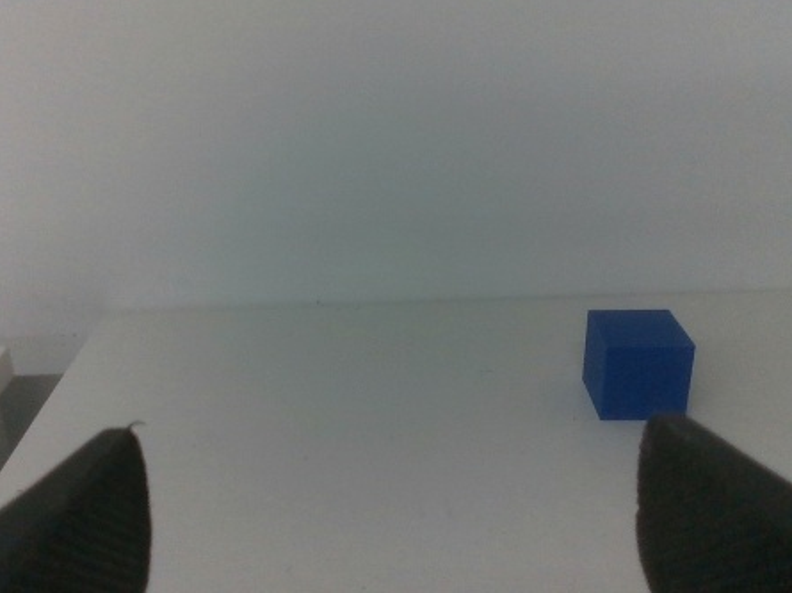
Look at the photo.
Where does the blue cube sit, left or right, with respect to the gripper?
right

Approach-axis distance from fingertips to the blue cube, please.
about 31.7 cm

